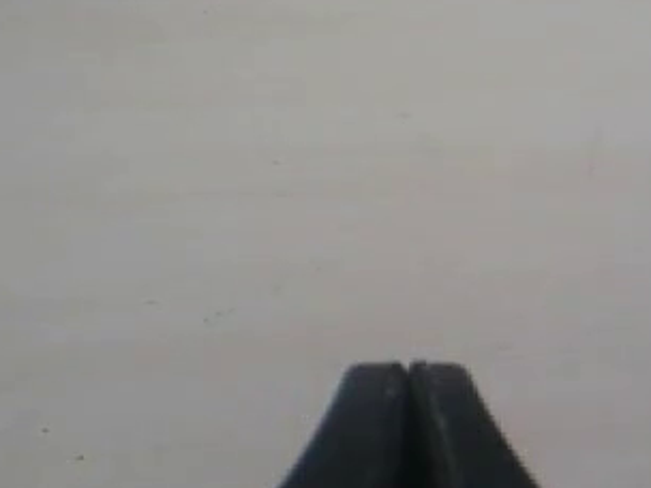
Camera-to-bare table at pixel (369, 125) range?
Maybe 48.2cm.

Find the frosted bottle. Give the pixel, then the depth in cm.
I can't tell, because I don't see any frosted bottle.

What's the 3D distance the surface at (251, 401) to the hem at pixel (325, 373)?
I don't see any hem in this image.

